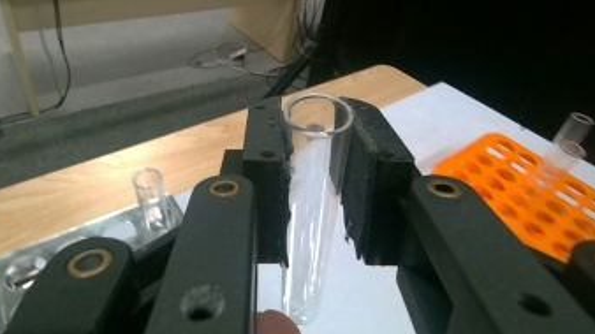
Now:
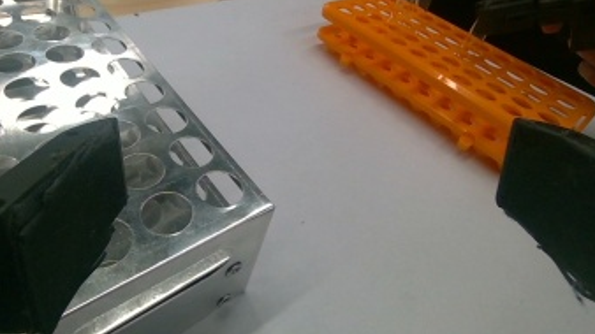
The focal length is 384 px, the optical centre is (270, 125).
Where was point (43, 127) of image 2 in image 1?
out of view
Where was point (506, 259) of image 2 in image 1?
out of view
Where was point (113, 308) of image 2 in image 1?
out of view
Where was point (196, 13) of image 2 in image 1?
hidden
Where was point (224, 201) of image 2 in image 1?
out of view
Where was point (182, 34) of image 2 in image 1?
hidden
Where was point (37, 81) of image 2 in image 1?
out of view
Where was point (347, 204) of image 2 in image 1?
out of view
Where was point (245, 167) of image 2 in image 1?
out of view
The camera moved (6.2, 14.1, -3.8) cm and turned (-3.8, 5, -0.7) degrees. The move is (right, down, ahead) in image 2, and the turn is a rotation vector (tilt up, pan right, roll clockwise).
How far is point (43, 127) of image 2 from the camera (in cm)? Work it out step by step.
In image 1: out of view, so can't triangulate
Estimated depth ≈ 16.0 cm
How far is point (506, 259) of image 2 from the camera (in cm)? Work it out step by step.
In image 1: out of view, so can't triangulate
Estimated depth ≈ 24.9 cm
